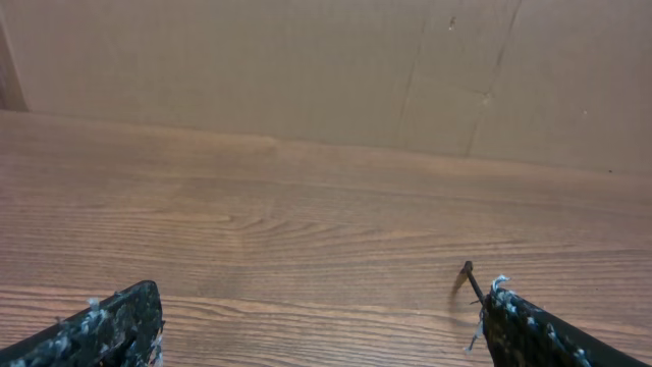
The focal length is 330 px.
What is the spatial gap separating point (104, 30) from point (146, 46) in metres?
0.067

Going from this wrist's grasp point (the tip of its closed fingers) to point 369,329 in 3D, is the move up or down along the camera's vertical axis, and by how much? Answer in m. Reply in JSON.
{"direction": "down", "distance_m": 0.092}

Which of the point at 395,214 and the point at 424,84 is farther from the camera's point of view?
the point at 424,84

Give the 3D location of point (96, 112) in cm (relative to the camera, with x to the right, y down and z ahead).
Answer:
(-41.8, -12.9, 59.3)

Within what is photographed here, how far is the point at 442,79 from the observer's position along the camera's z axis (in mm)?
570

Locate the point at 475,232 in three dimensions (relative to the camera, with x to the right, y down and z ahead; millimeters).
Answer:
(190, 63, 424)

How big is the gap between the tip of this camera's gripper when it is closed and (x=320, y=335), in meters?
0.202

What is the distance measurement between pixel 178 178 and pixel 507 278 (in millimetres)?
427

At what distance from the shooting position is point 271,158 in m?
0.539

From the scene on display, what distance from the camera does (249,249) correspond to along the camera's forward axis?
353 mm

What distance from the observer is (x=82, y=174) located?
0.438 metres

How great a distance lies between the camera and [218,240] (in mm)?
360

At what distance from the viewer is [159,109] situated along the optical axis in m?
0.589

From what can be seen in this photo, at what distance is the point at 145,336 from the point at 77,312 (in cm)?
24.7

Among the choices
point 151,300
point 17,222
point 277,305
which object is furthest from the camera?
point 17,222

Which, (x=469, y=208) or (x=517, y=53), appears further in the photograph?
(x=517, y=53)

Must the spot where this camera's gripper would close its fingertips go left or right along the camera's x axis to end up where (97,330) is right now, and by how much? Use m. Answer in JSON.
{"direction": "left", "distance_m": 0.048}

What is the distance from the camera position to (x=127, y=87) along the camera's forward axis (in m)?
0.571

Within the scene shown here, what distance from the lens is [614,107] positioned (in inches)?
23.67

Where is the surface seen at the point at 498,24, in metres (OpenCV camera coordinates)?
(0.277, -0.257, 0.530)

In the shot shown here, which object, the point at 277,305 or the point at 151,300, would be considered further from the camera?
the point at 277,305

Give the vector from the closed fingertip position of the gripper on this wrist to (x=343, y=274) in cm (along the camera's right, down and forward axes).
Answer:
(1.8, 5.9, 24.2)

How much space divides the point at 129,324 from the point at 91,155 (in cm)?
51.0

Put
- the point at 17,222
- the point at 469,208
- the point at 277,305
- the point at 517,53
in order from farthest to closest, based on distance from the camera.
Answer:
the point at 517,53, the point at 469,208, the point at 17,222, the point at 277,305

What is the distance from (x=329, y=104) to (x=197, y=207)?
0.977ft

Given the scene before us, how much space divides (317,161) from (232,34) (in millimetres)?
246

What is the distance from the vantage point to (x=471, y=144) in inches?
24.89
